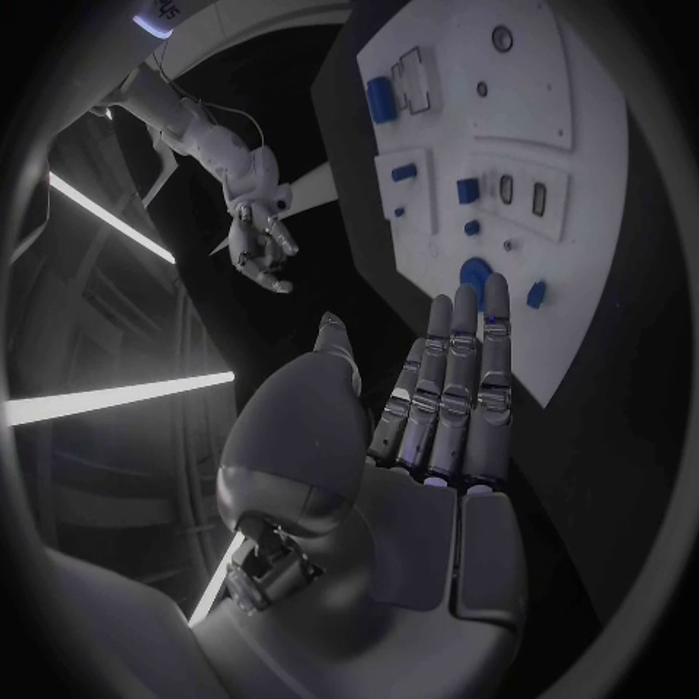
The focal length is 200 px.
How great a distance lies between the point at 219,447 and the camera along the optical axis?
1.928 m

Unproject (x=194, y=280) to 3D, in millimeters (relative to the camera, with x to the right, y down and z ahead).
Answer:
(-1151, -416, 1134)

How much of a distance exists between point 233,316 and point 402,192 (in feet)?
4.015

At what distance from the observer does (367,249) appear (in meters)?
0.628

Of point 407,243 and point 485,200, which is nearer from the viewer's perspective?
point 485,200

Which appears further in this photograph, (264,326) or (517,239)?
(264,326)

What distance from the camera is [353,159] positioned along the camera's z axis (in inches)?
16.92

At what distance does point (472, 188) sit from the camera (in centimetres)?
16.4

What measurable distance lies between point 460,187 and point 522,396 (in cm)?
24.1

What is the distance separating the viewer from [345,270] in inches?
46.42

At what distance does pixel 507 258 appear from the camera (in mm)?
177

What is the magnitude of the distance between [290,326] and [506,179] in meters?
1.130

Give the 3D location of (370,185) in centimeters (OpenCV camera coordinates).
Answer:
(4.3, -32.6, 42.0)

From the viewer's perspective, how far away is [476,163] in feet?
0.492

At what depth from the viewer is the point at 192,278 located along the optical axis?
1.129 meters

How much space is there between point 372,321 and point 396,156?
904 mm

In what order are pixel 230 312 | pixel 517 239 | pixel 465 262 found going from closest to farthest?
1. pixel 517 239
2. pixel 465 262
3. pixel 230 312

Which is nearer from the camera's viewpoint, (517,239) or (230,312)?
(517,239)

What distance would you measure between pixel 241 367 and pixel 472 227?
1.376m

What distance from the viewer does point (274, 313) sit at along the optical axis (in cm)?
113.9

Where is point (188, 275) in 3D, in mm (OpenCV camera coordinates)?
(-1198, -443, 1112)

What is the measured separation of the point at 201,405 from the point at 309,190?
2.227m

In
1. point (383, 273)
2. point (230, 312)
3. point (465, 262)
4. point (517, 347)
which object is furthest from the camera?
point (230, 312)
